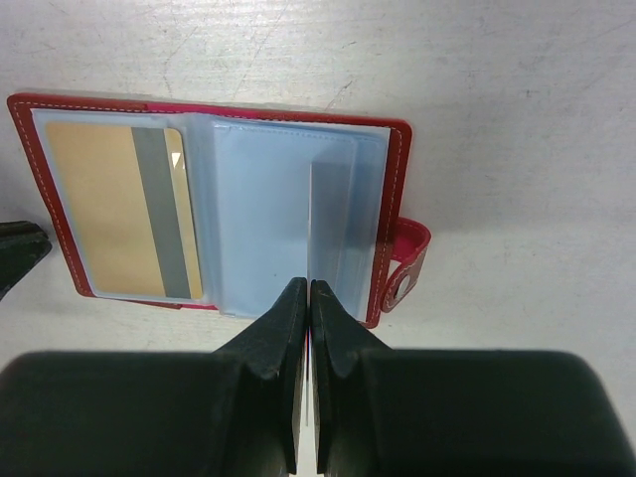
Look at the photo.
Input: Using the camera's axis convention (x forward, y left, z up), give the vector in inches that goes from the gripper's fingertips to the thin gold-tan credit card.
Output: (0.5, 3.0, 1.7)
